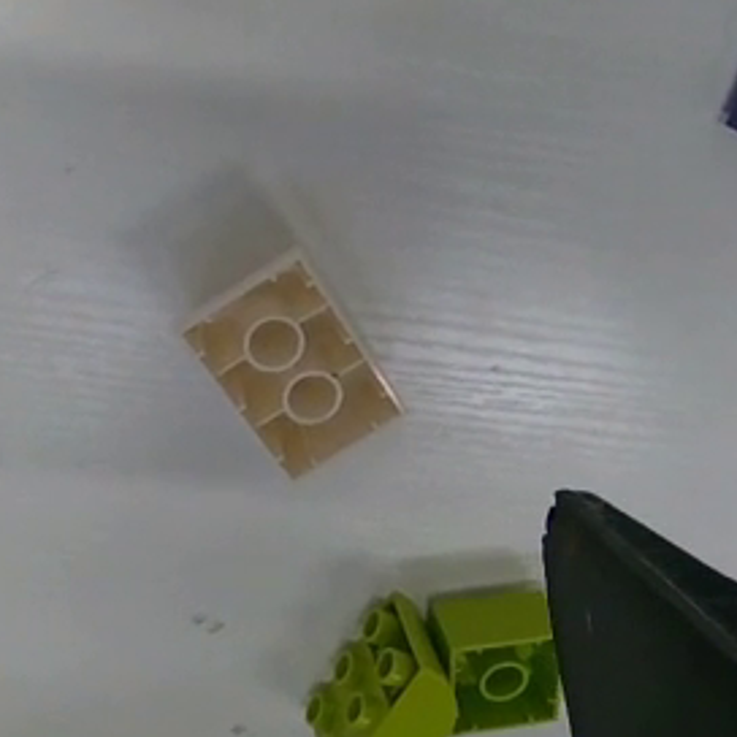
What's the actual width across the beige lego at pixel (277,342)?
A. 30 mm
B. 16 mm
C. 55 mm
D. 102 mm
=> A. 30 mm
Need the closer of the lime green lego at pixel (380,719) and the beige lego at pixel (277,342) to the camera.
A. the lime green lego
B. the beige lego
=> B. the beige lego
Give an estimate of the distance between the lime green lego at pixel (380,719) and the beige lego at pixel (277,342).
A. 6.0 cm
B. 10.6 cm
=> B. 10.6 cm
